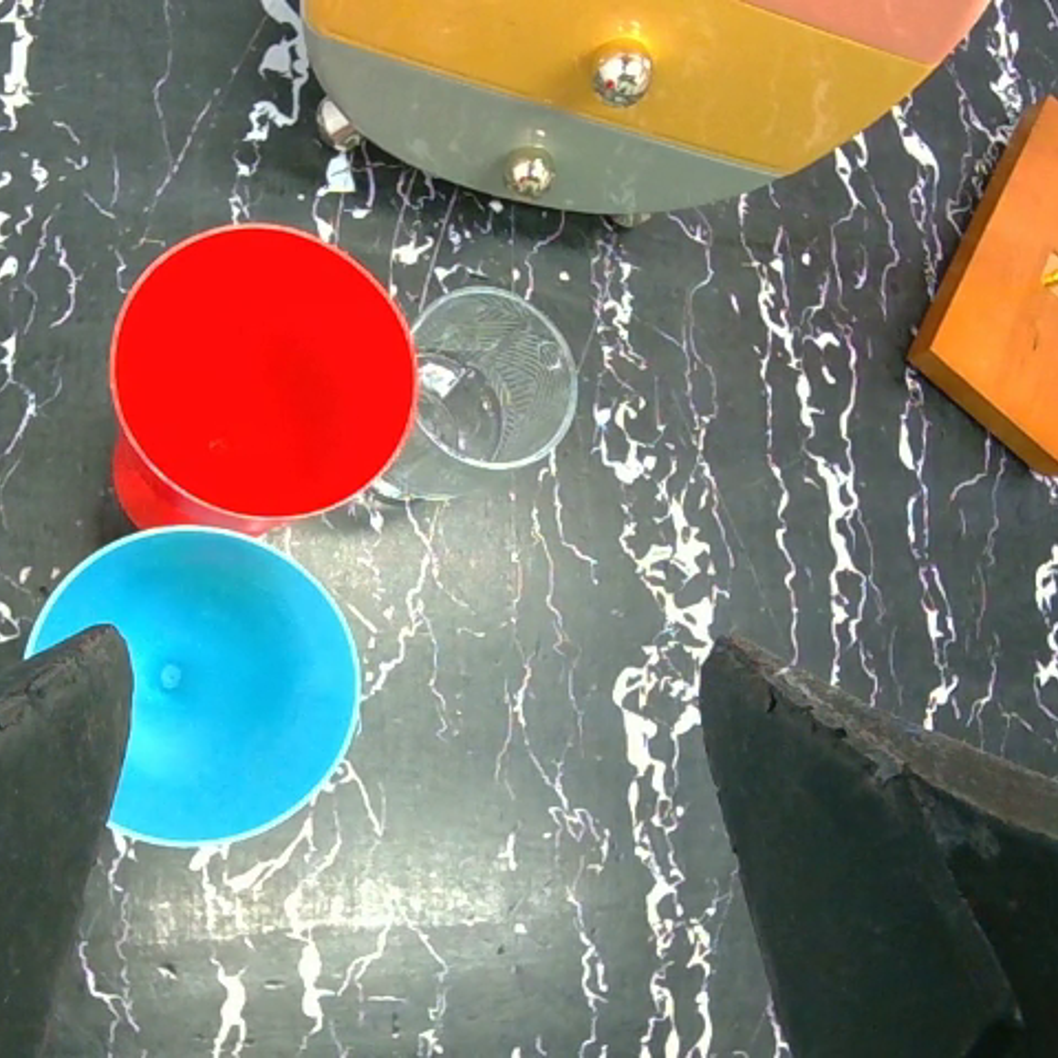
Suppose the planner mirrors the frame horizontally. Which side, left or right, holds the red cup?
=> right
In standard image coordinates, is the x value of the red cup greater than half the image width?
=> no
